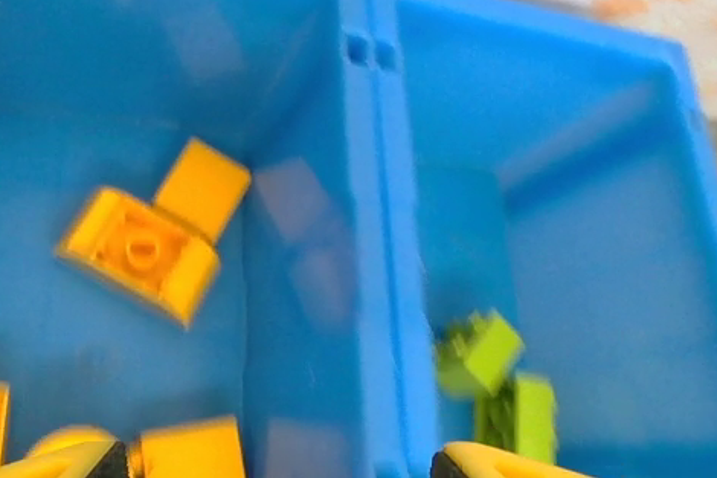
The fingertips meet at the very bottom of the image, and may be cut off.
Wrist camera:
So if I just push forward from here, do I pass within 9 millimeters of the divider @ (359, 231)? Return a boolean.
false
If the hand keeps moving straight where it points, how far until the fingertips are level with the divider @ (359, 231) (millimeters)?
91 millimeters
